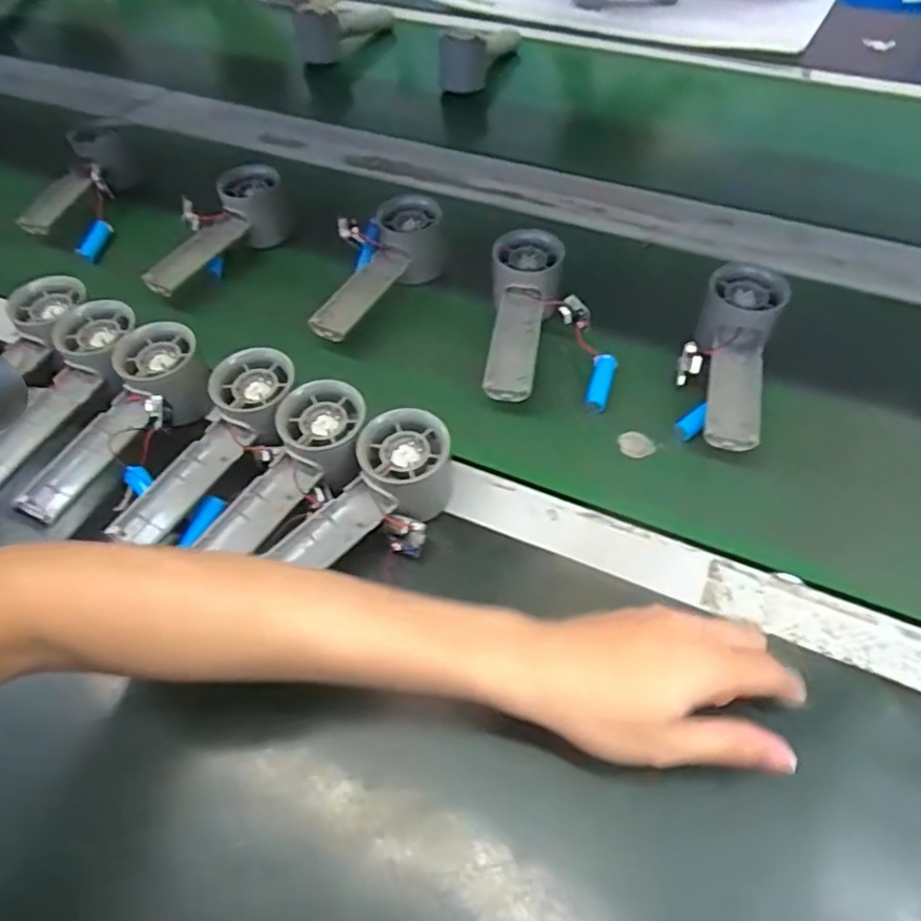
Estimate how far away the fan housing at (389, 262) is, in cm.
55.3
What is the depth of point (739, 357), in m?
0.449
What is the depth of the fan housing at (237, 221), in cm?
59.8
